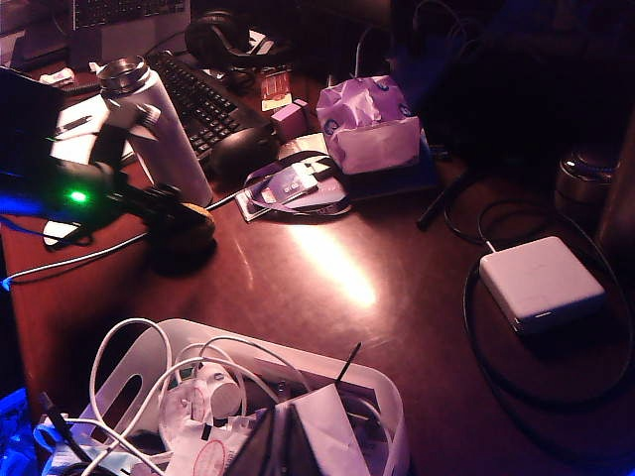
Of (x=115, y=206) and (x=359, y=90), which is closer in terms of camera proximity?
(x=115, y=206)

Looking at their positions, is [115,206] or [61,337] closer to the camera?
[115,206]

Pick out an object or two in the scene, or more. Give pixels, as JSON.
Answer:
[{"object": "steel bottle", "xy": [160, 130]}]

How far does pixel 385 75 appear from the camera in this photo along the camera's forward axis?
628mm

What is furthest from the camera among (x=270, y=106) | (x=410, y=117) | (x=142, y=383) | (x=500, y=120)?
(x=270, y=106)

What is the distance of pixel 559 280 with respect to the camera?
1.320ft

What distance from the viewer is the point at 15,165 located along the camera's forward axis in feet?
1.168

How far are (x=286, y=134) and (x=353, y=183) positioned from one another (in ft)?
0.534

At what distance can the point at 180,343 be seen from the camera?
0.379 metres

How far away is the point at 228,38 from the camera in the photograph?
85.5 centimetres

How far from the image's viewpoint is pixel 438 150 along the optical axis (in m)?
0.608

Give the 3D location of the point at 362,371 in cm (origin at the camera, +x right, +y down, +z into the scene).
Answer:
(2.8, 9.6, 32.1)

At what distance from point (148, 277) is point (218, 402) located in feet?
0.810

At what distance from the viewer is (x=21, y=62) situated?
3.606 feet

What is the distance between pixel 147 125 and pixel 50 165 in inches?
3.91

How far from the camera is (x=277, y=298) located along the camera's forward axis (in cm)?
48.8

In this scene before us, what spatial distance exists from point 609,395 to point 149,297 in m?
0.462

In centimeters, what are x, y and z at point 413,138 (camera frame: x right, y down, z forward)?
(10.9, -11.8, 54.4)
